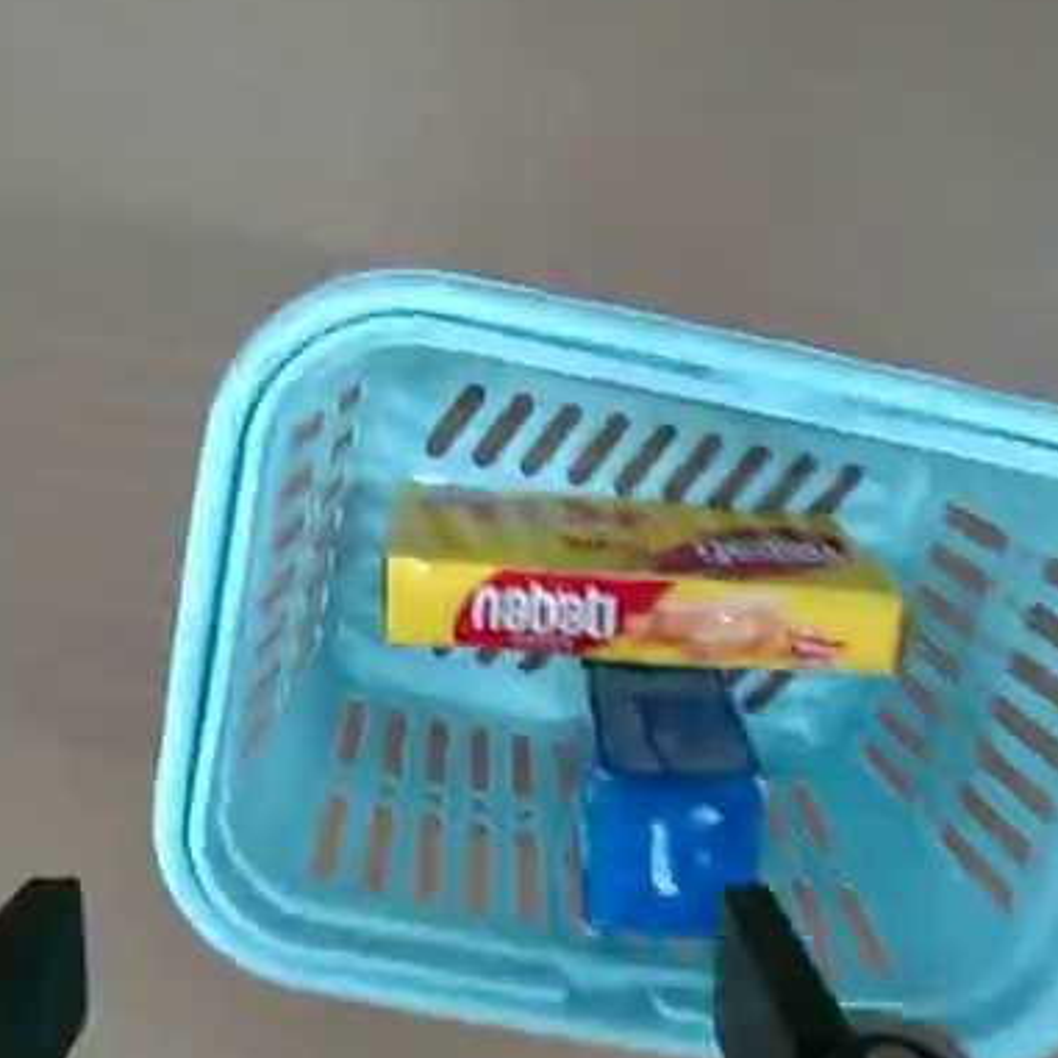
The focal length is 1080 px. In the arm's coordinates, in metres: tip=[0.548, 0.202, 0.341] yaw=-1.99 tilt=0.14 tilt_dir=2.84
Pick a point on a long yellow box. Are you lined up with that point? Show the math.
Long yellow box: pixel (603, 578)
Where the gripper would land: (444, 460)
Offset right in the picture ≈ 0.061 m
Offset up in the picture ≈ -0.029 m
Picture right, in the arm's axes = (cos(yaw), sin(yaw)) = (cos(-1.99), sin(-1.99)) = (-0.407, -0.913)
Picture up, in the arm's axes = (-sin(yaw), cos(yaw)) = (0.913, -0.407)
Move = offset right * picture right + offset up * picture up = 0.061 * (-0.407, -0.913) + (-0.029) * (0.913, -0.407) = (-0.051, -0.044) m
Target = tip + move = (0.548, 0.202) + (-0.051, -0.044) = (0.497, 0.158) m
Length of the move = sqrt((-0.051)^2 + (-0.044)^2) = 0.067 m
Lined up (within 0.02 m)? 0.067 >= 0.02, so no
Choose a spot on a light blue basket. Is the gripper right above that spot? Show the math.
Light blue basket: pixel (987, 812)
Where the gripper would land: (444, 460)
Offset right in the picture ≈ 0.208 m
Offset up in the picture ≈ -0.118 m
Picture right, in the arm's axes = (cos(yaw), sin(yaw)) = (cos(-1.99), sin(-1.99)) = (-0.407, -0.913)
Picture up, in the arm's axes = (-sin(yaw), cos(yaw)) = (0.913, -0.407)
Move = offset right * picture right + offset up * picture up = 0.208 * (-0.407, -0.913) + (-0.118) * (0.913, -0.407) = (-0.192, -0.142) m
Target = tip + move = (0.548, 0.202) + (-0.192, -0.142) = (0.356, 0.060) m
Length of the move = sqrt((-0.192)^2 + (-0.142)^2) = 0.239 m
Lined up (within 0.02 m)? 0.239 >= 0.02, so no
